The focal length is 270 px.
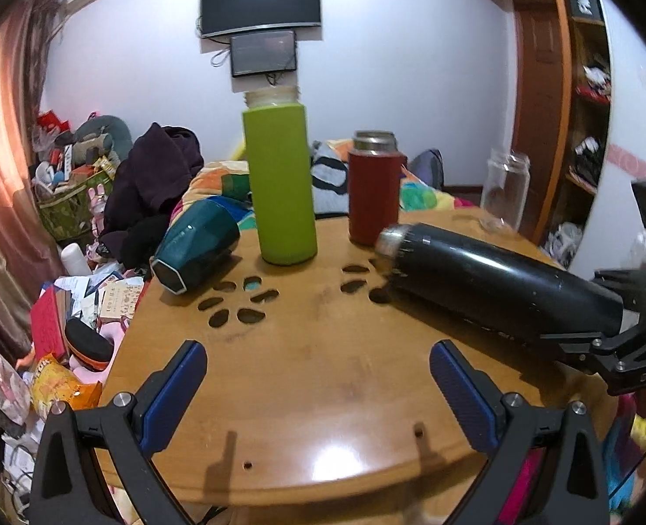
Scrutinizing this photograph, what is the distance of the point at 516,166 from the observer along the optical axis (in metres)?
0.279

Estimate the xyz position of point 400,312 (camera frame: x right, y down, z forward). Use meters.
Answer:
(0.065, 0.042, 0.217)

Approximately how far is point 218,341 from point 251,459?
0.103 meters

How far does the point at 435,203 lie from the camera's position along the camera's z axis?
2.037ft

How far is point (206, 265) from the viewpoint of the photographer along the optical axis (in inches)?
9.92

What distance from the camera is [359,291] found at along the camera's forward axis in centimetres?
24.3

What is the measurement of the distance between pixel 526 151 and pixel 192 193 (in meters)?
2.498

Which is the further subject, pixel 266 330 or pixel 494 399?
pixel 266 330

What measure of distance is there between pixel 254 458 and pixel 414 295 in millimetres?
186

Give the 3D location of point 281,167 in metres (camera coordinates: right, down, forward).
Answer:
(-0.039, -0.088, 0.236)

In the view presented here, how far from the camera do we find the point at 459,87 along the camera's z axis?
1584 mm

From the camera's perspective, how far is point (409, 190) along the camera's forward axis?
0.686 m

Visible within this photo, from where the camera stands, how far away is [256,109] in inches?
8.08

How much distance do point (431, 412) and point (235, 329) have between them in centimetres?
16.1

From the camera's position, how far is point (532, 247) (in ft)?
0.998

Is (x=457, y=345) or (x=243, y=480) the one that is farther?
(x=457, y=345)

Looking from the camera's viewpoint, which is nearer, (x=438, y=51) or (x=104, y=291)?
(x=104, y=291)

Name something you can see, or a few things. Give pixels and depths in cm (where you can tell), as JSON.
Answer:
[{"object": "dark teal cup", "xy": [197, 250], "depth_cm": 23.9}, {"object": "green bottle", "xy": [281, 181], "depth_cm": 24.2}, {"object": "clear glass jar", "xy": [505, 189]}, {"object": "red flask", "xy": [374, 189], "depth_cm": 27.5}, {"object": "black cup", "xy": [494, 281], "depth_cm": 15.6}]
